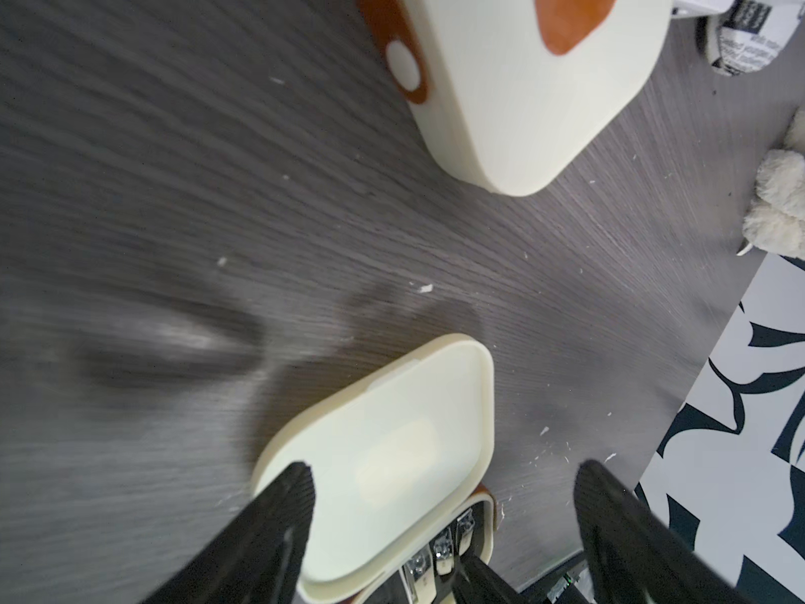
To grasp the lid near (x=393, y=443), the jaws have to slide left.
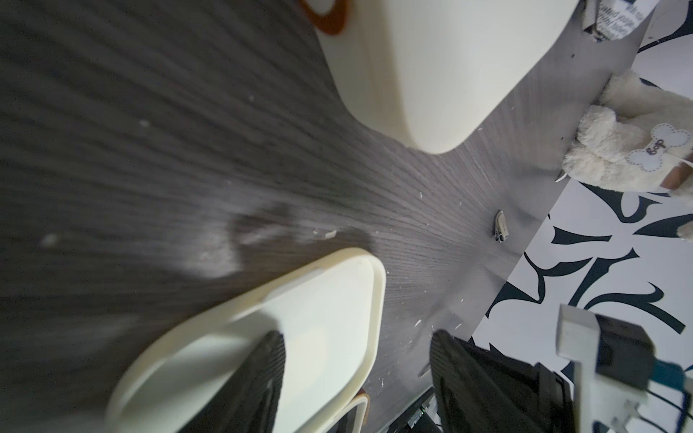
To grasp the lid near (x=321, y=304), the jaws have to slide left.
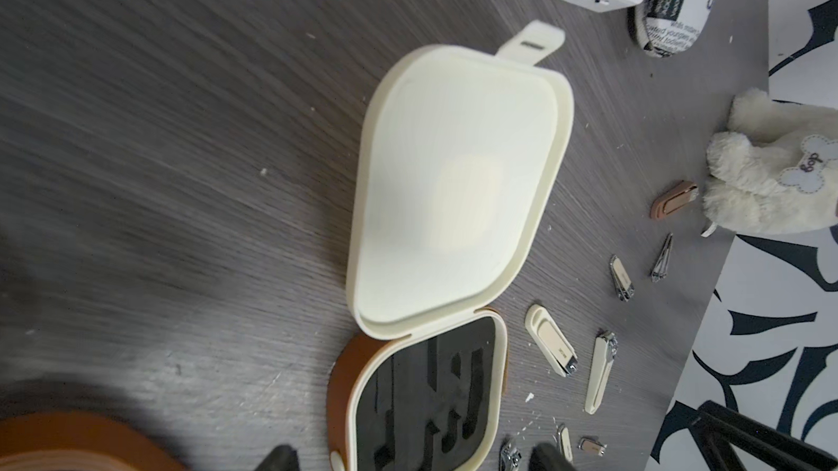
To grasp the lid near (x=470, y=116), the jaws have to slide right.
